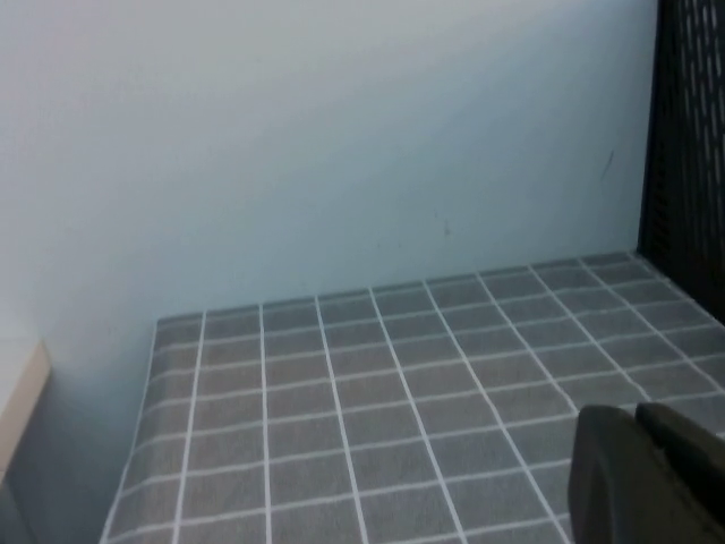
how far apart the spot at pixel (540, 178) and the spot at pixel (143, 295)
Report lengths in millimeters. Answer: 373 mm.
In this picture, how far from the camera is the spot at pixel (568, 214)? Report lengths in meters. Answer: 0.639 m.
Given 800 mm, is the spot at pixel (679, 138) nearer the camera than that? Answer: Yes.
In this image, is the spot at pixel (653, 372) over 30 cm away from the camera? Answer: Yes.
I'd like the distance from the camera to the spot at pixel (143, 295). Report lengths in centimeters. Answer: 61.8 cm.
